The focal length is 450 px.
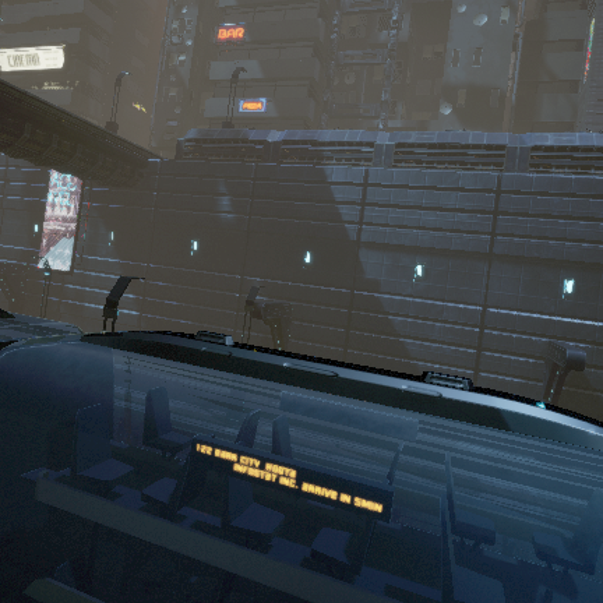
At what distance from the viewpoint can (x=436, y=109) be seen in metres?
36.3

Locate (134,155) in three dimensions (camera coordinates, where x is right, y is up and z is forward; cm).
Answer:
(-912, 805, 2428)

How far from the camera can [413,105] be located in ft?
121

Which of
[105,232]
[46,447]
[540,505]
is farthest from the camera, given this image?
[105,232]

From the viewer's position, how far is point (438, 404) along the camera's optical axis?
4.42 meters

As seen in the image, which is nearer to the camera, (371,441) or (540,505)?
(540,505)

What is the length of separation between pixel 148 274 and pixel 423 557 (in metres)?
23.1

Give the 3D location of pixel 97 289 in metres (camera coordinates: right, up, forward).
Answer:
(-12.08, 0.78, 26.78)

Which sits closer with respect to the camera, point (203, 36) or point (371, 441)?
point (371, 441)

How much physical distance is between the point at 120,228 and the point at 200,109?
18052 millimetres

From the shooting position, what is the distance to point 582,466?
60.5 feet

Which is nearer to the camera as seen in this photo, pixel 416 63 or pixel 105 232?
pixel 105 232

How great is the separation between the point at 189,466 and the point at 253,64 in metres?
35.5

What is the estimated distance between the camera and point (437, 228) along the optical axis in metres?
20.1

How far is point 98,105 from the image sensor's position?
45694 millimetres

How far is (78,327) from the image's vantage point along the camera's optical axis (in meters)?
27.4

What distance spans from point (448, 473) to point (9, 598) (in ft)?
19.6

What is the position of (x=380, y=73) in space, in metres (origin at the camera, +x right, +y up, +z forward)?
(6.42, 18.58, 35.01)

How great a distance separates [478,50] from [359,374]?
3481 centimetres

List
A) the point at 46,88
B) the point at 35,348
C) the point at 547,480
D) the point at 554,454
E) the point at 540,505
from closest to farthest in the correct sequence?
the point at 35,348 → the point at 540,505 → the point at 547,480 → the point at 554,454 → the point at 46,88

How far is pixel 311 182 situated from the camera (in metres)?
22.2

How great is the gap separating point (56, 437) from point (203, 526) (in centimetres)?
290

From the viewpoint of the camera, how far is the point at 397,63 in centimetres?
3463
